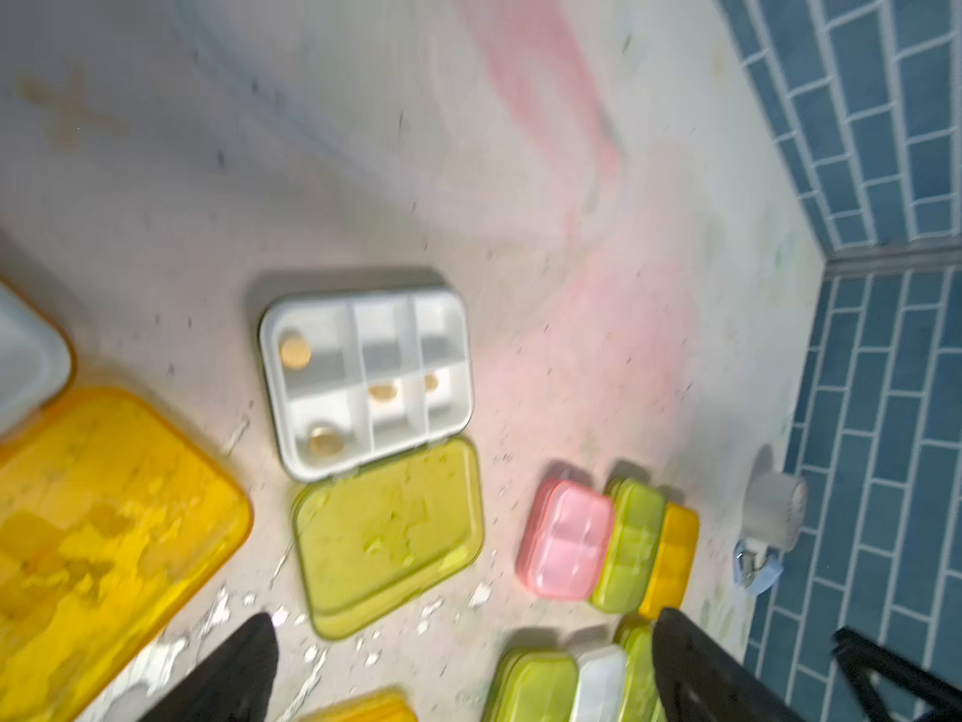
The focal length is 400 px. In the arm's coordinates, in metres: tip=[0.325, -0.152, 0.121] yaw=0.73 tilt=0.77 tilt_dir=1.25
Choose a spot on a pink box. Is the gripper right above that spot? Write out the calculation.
Pink box: at (571, 517)
Going straight down, the gripper lands at: (307, 488)
Offset right in the picture ≈ 0.162 m
Offset up in the picture ≈ -0.051 m
Picture right, in the arm's axes = (cos(yaw), sin(yaw)) = (cos(0.73), sin(0.73)) = (0.745, 0.667)
Picture up, in the arm's axes = (-sin(yaw), cos(yaw)) = (-0.667, 0.745)
Move = offset right × picture right + offset up × picture up = 0.162 × (0.745, 0.667) + (-0.051) × (-0.667, 0.745) = (0.155, 0.070) m
Target = tip + move = (0.325, -0.152) + (0.155, 0.070) = (0.480, -0.082) m
Distance to move = √(0.155² + 0.070²) = 0.170 m
Lined up (within 0.02 m)? 0.170 ≥ 0.02, so no
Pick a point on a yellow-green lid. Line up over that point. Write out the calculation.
Yellow-green lid: at (640, 505)
Going straight down, the gripper lands at: (307, 488)
Offset right in the picture ≈ 0.246 m
Offset up in the picture ≈ -0.064 m
Picture right, in the arm's axes = (cos(yaw), sin(yaw)) = (cos(0.73), sin(0.73)) = (0.745, 0.667)
Picture up, in the arm's axes = (-sin(yaw), cos(yaw)) = (-0.667, 0.745)
Move = offset right × picture right + offset up × picture up = 0.246 × (0.745, 0.667) + (-0.064) × (-0.667, 0.745) = (0.226, 0.116) m
Target = tip + move = (0.325, -0.152) + (0.226, 0.116) = (0.551, -0.036) m
Distance to move = √(0.226² + 0.116²) = 0.254 m
Lined up before moving (within 0.02 m)? 0.254 ≥ 0.02, so no
